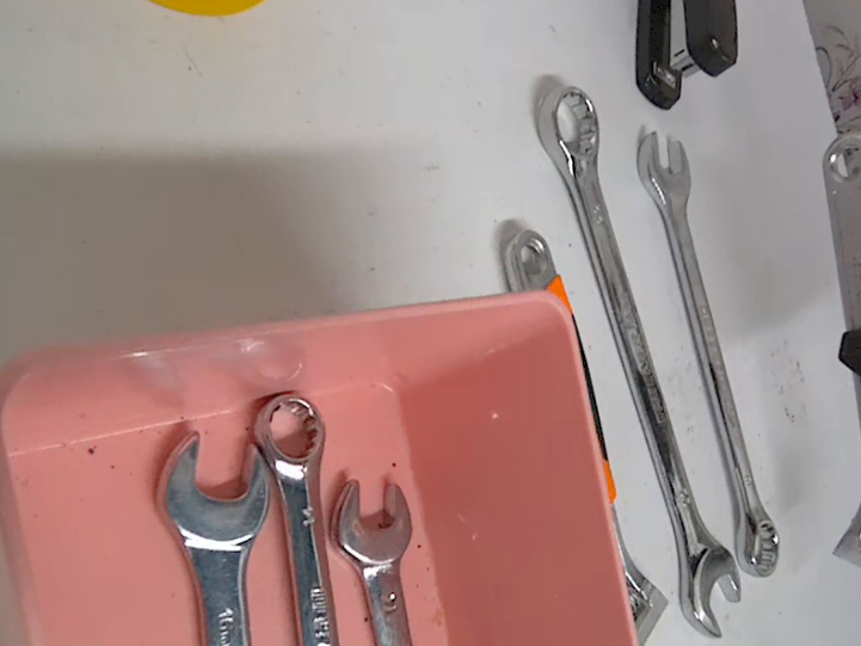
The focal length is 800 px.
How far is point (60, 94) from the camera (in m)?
0.24
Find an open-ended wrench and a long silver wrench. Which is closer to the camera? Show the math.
Open-ended wrench: pixel (564, 114), depth ≈ 38.5 cm
Long silver wrench: pixel (668, 184), depth ≈ 43.6 cm
Compare the depths: 38.5 < 43.6
Answer: open-ended wrench
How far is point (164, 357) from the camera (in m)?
0.17
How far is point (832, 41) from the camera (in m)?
0.68
